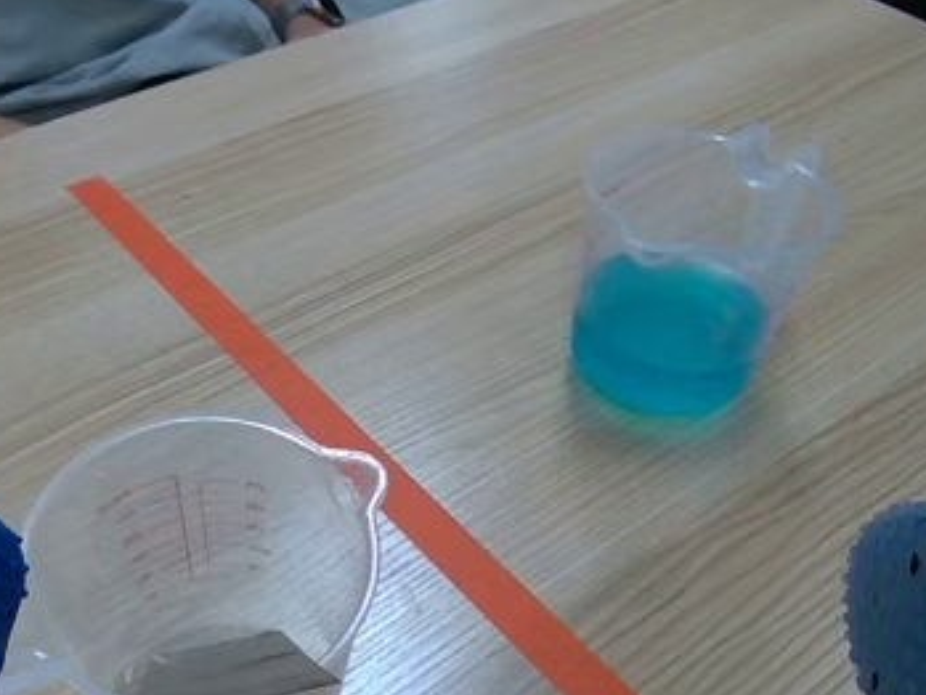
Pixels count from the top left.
gripper aperture needed for the blue-liquid cup?
=> 7.8 cm
Which is farther away in this picture, the wristwatch or the blue-liquid cup?
=> the wristwatch
Let me know the length of the blue-liquid cup.
=> 11.3 cm
How far from the wristwatch seen at (306, 1) is the blue-liquid cup seen at (707, 226)?
=> 64.7 cm
